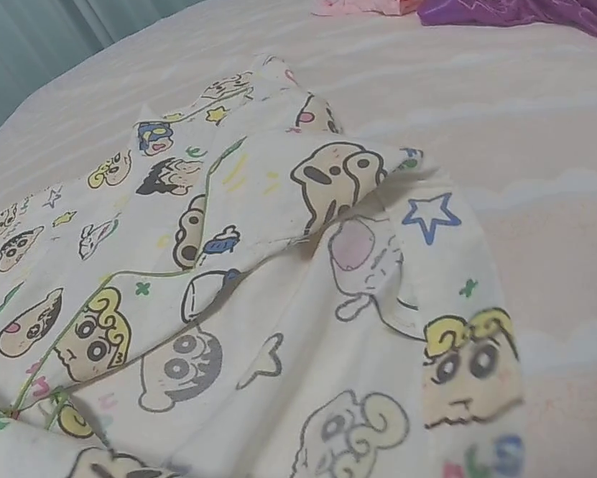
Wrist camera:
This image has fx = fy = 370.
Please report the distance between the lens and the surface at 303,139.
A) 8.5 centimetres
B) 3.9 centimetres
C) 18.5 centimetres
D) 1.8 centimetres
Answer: C
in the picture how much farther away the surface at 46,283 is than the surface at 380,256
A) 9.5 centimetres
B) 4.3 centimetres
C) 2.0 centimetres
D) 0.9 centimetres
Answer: B
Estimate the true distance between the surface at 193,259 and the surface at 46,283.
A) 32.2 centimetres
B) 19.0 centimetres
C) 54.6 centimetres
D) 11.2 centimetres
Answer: D
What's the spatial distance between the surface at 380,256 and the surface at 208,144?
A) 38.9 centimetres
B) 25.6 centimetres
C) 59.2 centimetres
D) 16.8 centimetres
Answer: D
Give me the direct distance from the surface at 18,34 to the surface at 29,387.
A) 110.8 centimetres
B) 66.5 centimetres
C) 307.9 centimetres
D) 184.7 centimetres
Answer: D
